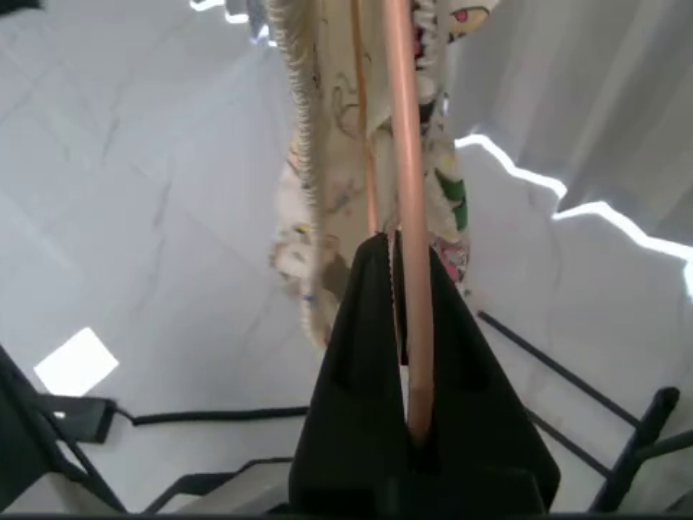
Input: Which sits in front relative to the camera, the point at 184,150 or the point at 181,257?
Output: the point at 181,257
Input: how far away is the point at 153,36 from the camera in this shot
[feet]
Output: 6.1 ft
Input: Is the point at 601,317 out past 6 ft from the camera? Reply YES or NO.
Output: NO
Input: Tell me how far it is between the point at 464,106 and the point at 184,150. [feet]
Output: 3.0 ft
Input: Is the point at 192,390 at less than 7 ft from the camera? Reply YES or NO.
Output: YES
Input: What's the range from the camera to the point at 559,117? [feet]
Output: 4.2 ft
Input: What's the depth to the point at 464,106? [feet]
Output: 4.7 ft
